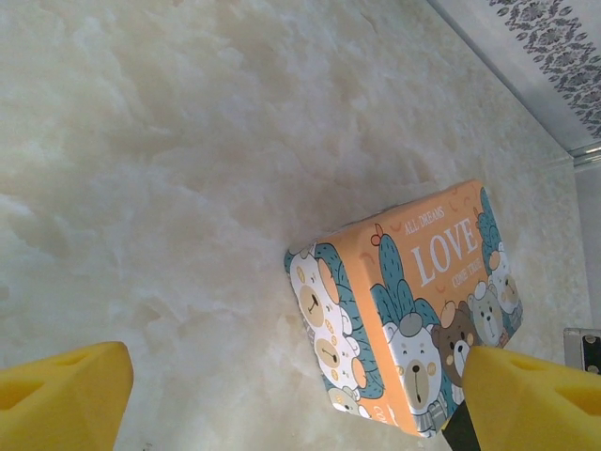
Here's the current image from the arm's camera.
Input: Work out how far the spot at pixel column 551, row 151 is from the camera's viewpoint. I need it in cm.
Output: Roughly 66.9 cm from the viewpoint.
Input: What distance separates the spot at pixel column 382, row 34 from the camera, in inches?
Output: 15.5 in from the camera.
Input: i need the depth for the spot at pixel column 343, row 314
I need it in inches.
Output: Roughly 8.9 in.
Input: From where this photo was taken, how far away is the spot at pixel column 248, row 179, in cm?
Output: Approximately 25.5 cm.
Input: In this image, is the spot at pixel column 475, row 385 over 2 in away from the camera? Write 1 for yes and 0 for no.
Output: 1
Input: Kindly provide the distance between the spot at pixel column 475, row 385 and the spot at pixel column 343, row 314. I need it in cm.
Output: Close to 13.7 cm.
